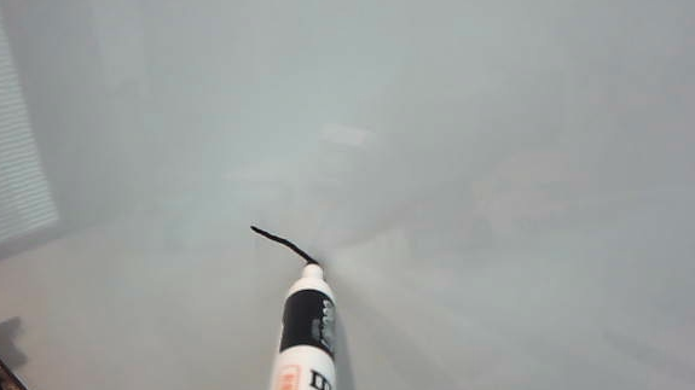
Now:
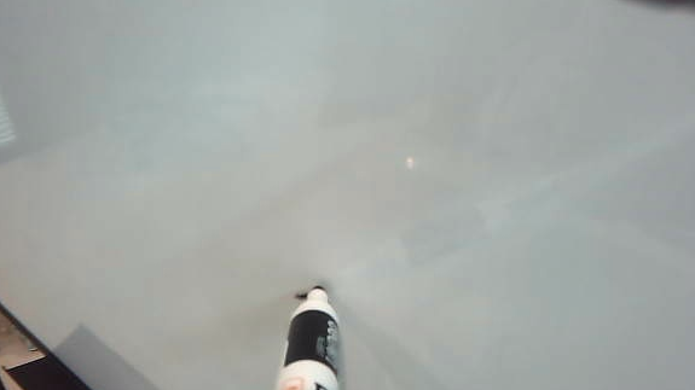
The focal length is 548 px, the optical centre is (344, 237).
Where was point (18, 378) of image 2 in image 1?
out of view
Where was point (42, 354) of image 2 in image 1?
out of view
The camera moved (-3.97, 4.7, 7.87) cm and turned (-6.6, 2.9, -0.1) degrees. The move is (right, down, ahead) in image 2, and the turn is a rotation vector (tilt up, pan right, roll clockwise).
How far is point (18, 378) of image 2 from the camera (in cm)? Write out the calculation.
Same point in image 1: out of view, so can't triangulate
Estimated depth ≈ 48.4 cm
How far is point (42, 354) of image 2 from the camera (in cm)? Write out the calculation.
Same point in image 1: out of view, so can't triangulate
Estimated depth ≈ 51.9 cm
